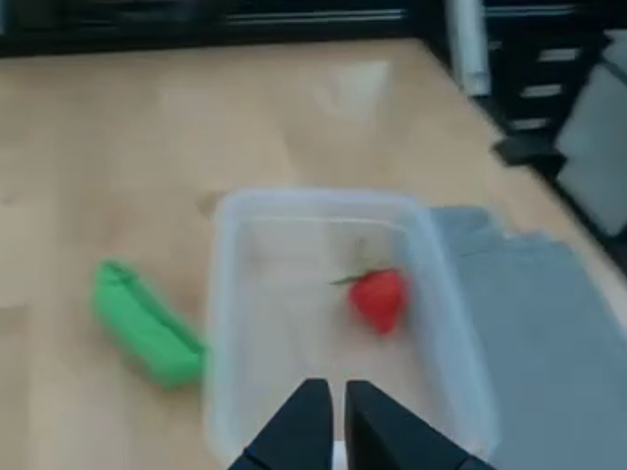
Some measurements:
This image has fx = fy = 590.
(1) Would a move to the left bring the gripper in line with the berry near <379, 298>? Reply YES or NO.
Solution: NO.
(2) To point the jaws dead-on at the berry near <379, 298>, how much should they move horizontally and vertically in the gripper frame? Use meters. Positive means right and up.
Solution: 0.039, -0.050
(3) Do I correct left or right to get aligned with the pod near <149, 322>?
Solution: left
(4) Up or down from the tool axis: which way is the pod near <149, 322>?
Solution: down
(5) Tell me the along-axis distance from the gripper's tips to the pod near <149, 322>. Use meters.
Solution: 0.178
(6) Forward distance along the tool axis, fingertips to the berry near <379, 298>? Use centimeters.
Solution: 21.1
